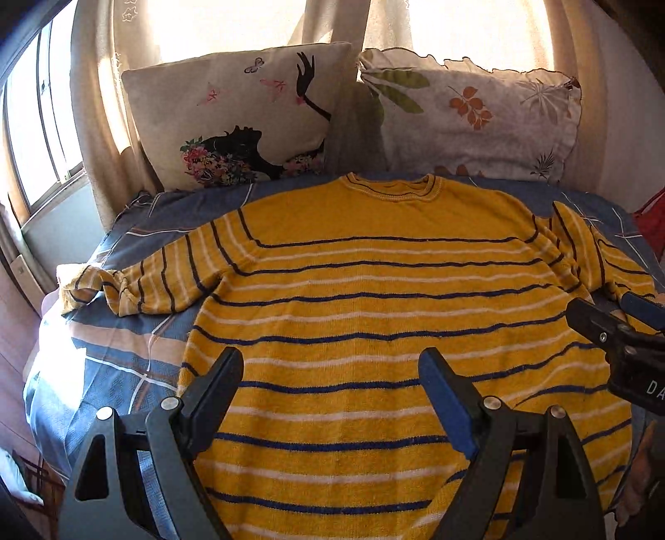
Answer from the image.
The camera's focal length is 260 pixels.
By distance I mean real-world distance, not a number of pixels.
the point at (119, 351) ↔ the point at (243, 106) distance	14 inches
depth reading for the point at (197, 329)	7 inches
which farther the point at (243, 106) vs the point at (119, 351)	the point at (243, 106)
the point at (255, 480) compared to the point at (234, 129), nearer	the point at (255, 480)
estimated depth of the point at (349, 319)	8 inches
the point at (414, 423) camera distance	5 inches
